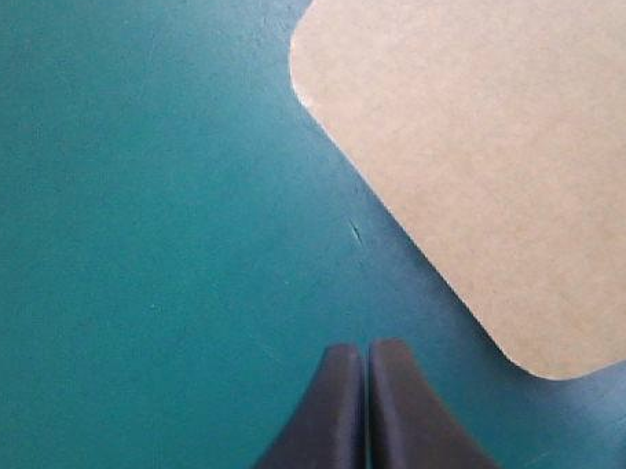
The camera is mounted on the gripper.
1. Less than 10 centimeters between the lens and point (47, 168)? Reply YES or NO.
NO
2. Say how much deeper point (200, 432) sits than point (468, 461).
~17.7 centimeters
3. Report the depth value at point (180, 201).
~27.2 centimeters
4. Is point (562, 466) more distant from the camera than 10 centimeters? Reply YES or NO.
YES
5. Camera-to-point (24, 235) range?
~28.9 centimeters
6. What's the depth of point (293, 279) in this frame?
~25.4 centimeters
